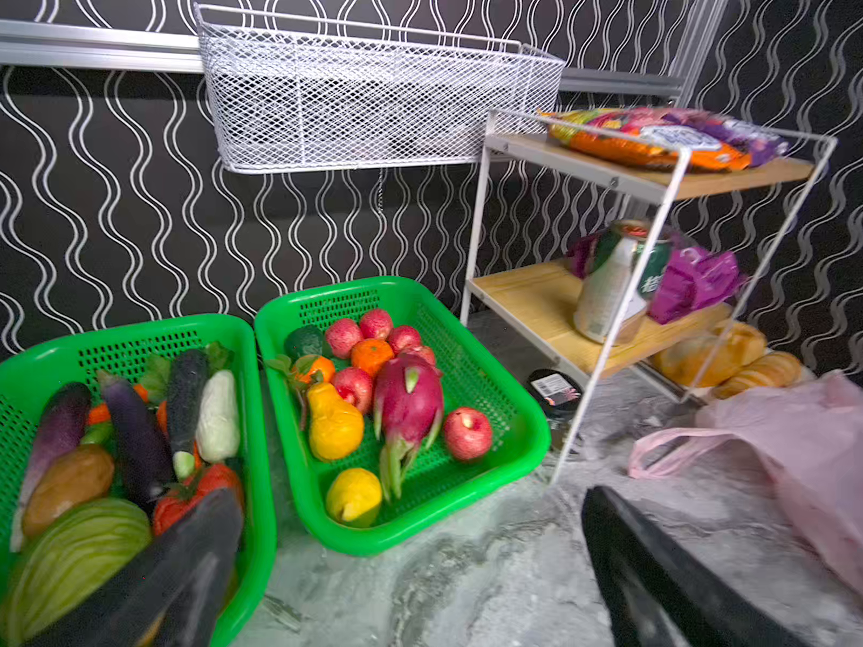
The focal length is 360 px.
If this photo were flipped upside down, would the can seen at (617, 250) appear below the dragon fruit seen at (408, 392)? Answer in JSON.
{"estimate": "yes"}
Cutting a strip off one side of this photo to lose the can seen at (617, 250) but keep the dragon fruit seen at (408, 392), which side should I cut, left or right? Answer in JSON.
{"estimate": "right"}
Seen from behind a backlit sign showing this photo, does the dragon fruit seen at (408, 392) appear to the left or right of the can seen at (617, 250)? Answer in JSON.
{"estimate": "right"}
